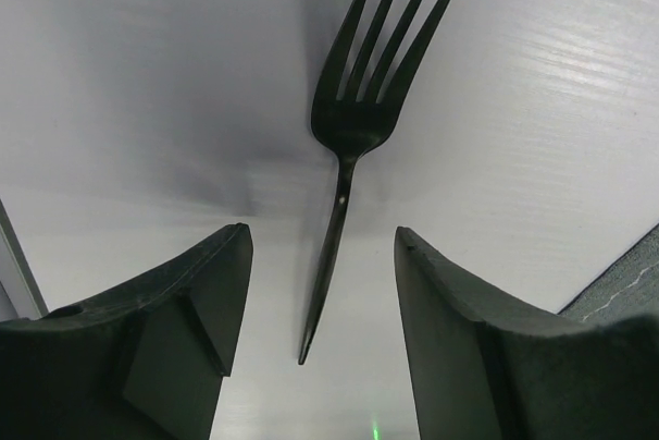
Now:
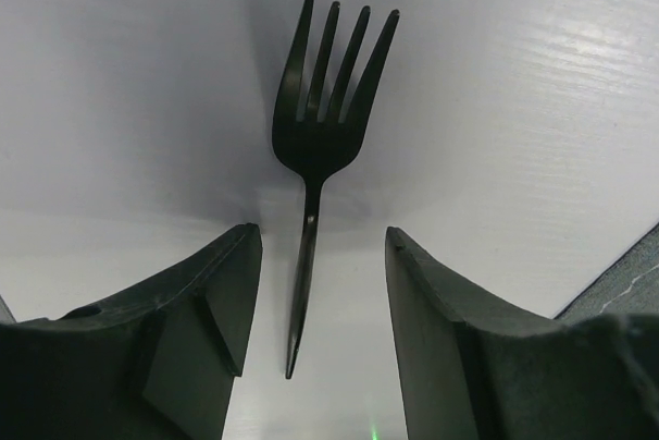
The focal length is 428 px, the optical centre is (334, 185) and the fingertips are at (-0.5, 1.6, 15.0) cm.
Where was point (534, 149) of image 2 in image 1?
[541, 143]
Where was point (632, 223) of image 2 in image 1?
[643, 214]
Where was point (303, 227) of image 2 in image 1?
[333, 208]
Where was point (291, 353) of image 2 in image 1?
[306, 341]
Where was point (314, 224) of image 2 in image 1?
[345, 205]
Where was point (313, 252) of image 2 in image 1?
[340, 234]
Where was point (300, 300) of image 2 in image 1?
[321, 286]
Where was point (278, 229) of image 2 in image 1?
[306, 210]
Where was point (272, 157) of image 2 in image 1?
[309, 135]
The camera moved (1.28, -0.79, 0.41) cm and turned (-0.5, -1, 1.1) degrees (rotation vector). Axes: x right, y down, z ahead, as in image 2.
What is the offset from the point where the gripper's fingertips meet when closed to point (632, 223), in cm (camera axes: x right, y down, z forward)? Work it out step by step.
In image 1: (643, 214)
Lens distortion: small
With the camera's turn undone = (643, 214) rotated by (0.5, 1, -1.1) degrees = (655, 205)
Parallax in x = 655 − 632 = 23 px
Pixels from centre = 655 − 334 = 321 px
Depth = (focal length × move right − pixels from centre × move ahead) ÷ parallax = (428 × 1.28 − 321 × 0.41) ÷ 23 = (547.84 − 131.61) ÷ 23 = 416.23 ÷ 23 = 18.1 cm
Right of the camera ≈ 12.8 cm
Down from the camera ≈ 1.6 cm
From the fingertips = (right, down, depth) − fingertips = (12.8, 1.6, 18.1) − (-0.5, 1.6, 15.0) = (13.3, 0.0, 3.1) cm
Would closing now pinch that exact spot? no
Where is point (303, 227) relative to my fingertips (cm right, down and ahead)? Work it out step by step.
In image 1: (333, 208)
Lens distortion: small
With the camera's turn undone = (333, 208) rotated by (0.5, 1, -1.1) degrees = (341, 204)
Parallax in x = 341 − 303 = 38 px
Pixels from centre = 341 − 334 = 7 px
Depth = (focal length × move right − pixels from centre × move ahead) ÷ parallax = (428 × 1.28 − 7 × 0.41) ÷ 38 = (547.84 − 2.87) ÷ 38 = 544.97 ÷ 38 = 14.3 cm
Right of the camera = (x − centre x) × depth ÷ focal length = (303 − 334) × 14.3 ÷ 428 = -1.0 cm
Down from the camera = (y − centre y) × depth ÷ focal length = (227 − 185) × 14.3 ÷ 428 = 1.4 cm
From the fingertips = (right, down, depth) − fingertips = (-1.0, 1.4, 14.3) − (-0.5, 1.6, 15.0) = (-0.5, -0.2, -0.7) cm
Would closing now pinch that exact spot? yes
